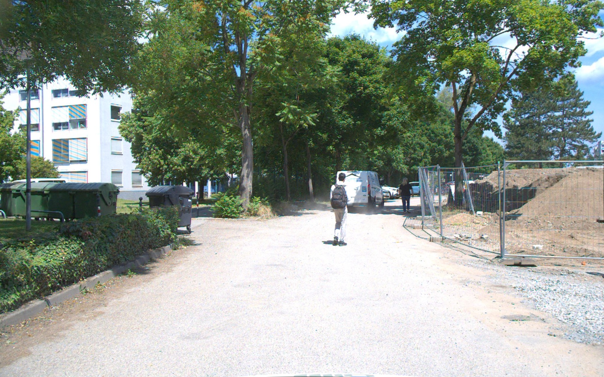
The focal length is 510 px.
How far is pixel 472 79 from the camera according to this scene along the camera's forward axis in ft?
72.3

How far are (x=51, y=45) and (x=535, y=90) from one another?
2045cm

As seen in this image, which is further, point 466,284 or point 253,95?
point 253,95

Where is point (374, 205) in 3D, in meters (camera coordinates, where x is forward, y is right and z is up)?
(24.83, 3.32, -0.95)

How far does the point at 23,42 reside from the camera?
19.4 ft

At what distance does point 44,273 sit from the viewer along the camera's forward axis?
19.9 ft

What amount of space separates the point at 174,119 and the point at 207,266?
1226cm

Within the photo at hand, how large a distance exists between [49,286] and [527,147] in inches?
3121

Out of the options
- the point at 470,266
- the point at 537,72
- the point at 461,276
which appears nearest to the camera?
the point at 461,276

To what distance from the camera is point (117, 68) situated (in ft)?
30.7

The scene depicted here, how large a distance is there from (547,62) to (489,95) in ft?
13.4

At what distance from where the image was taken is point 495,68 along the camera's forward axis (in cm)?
1827

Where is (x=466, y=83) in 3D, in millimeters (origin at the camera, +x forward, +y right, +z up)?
(25359, 7955, 4880)

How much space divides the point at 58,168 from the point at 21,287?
46.2 m

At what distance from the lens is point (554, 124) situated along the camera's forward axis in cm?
7518

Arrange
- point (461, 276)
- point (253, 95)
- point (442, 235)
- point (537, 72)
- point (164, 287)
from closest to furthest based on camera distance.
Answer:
point (164, 287)
point (461, 276)
point (442, 235)
point (537, 72)
point (253, 95)

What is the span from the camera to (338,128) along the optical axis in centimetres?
3527

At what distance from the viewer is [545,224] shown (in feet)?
58.3

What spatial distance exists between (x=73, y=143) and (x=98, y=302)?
47.7m

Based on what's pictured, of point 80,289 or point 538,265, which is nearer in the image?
point 80,289

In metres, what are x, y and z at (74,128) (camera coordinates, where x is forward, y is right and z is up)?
(50.17, -23.00, 5.32)

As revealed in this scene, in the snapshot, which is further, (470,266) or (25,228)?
(25,228)

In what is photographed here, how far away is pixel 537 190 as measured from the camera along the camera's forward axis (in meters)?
22.8
